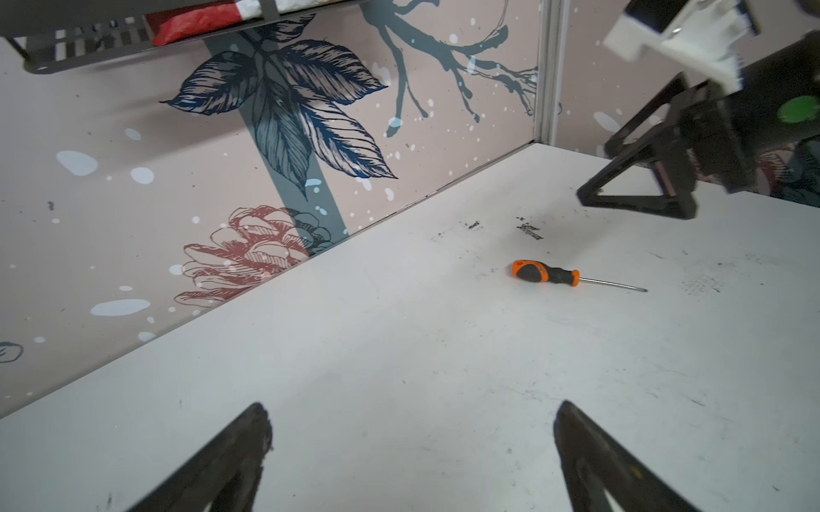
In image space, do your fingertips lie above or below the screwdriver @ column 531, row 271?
The fingertips appear below the screwdriver @ column 531, row 271 in the picture.
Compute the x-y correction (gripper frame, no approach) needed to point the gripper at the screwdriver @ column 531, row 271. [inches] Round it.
The in-plane displacement from the gripper axis to the screwdriver @ column 531, row 271 amounts to 6 in right and 4 in down.
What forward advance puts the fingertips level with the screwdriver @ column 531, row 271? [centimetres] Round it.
Moving straight along its axis, the tool tip reaches the level of the screwdriver @ column 531, row 271 after 26 cm.
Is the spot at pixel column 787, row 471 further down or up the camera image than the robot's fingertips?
In the camera image, the spot at pixel column 787, row 471 appears further down.
